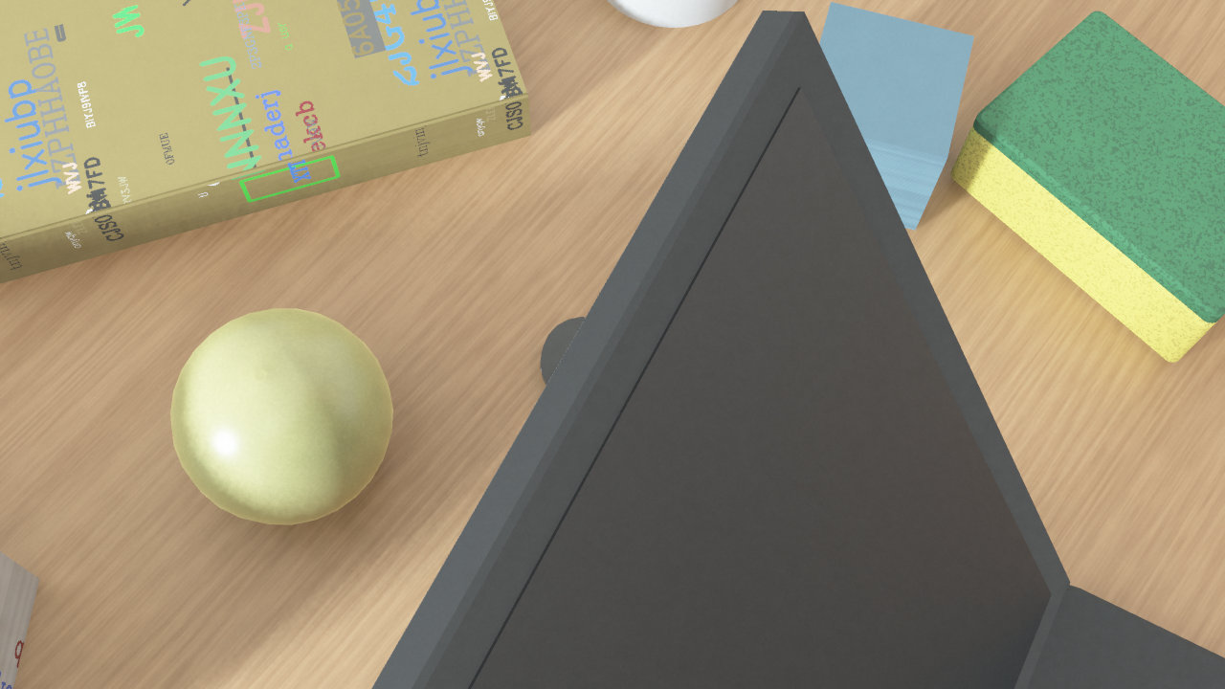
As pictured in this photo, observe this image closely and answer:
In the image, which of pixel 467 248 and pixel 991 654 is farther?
pixel 467 248

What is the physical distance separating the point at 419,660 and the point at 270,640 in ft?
0.676

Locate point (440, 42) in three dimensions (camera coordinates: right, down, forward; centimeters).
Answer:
(-5.2, -9.1, 42.9)

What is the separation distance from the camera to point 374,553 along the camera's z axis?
389 mm

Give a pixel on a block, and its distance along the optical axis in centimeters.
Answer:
[900, 95], 40.1 centimeters

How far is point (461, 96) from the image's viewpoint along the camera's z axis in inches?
16.60

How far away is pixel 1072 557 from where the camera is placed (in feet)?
1.286

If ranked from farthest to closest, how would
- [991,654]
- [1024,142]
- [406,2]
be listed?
[406,2], [1024,142], [991,654]

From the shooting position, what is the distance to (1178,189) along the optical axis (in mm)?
399

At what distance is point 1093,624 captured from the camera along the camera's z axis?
0.373 meters

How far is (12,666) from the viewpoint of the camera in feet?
1.218

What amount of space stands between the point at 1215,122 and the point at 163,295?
30.9cm

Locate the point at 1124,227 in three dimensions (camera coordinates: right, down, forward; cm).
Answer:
(14.2, -3.2, 39.4)

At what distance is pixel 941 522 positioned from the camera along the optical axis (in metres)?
0.305

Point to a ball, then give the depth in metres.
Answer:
(281, 416), 0.347 metres

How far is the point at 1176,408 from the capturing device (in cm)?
41.0

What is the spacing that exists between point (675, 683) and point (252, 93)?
0.256 meters

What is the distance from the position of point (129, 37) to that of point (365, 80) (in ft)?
0.239

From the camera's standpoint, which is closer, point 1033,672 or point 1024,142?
point 1033,672
